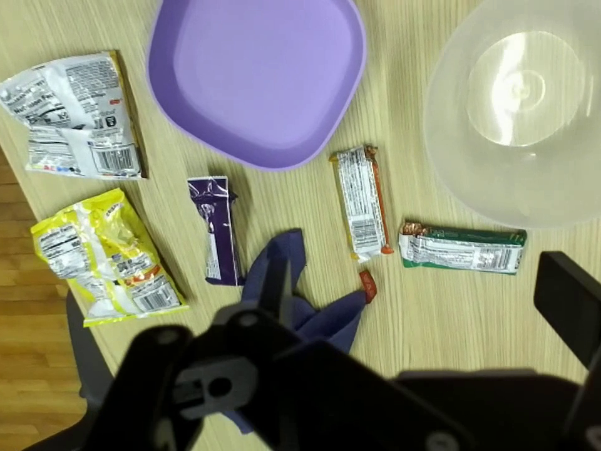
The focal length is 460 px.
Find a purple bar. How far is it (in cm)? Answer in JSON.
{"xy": [217, 228], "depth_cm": 47.5}
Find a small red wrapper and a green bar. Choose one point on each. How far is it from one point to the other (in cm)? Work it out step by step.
Small red wrapper: pixel (367, 286), depth ≈ 51.0 cm
Green bar: pixel (461, 248), depth ≈ 47.4 cm
Difference in the image plane ≈ 10.4 cm
Depth difference = 51.0 − 47.4 = 3.6 cm
Straight-line distance = √(difference in the image plane² + depth difference²) = √(10.4² + 3.6²) = 11.0 cm
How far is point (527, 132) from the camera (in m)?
0.441
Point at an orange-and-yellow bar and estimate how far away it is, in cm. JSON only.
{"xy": [361, 203], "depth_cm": 46.0}
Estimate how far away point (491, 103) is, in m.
0.433
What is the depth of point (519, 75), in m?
0.420
